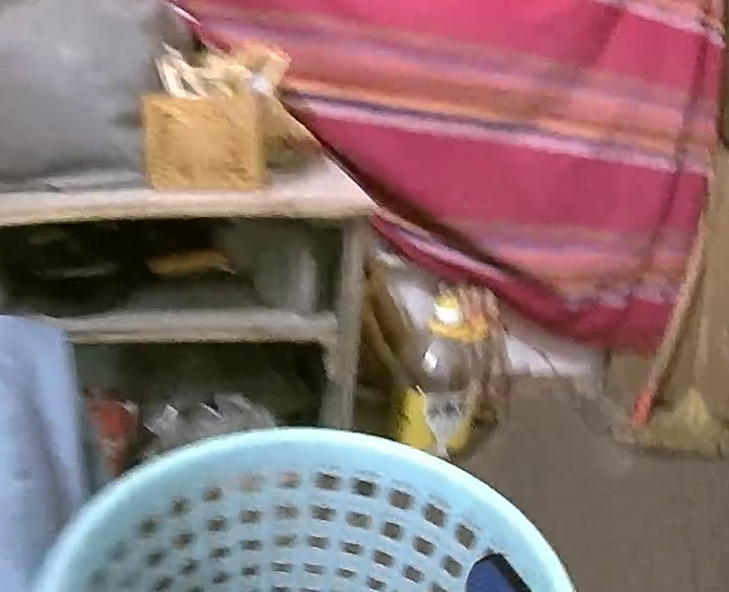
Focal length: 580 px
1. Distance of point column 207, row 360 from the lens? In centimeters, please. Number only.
106.0
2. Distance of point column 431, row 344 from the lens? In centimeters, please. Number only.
107.8
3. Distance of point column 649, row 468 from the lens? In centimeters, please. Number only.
120.6
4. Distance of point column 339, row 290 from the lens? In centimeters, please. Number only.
81.2
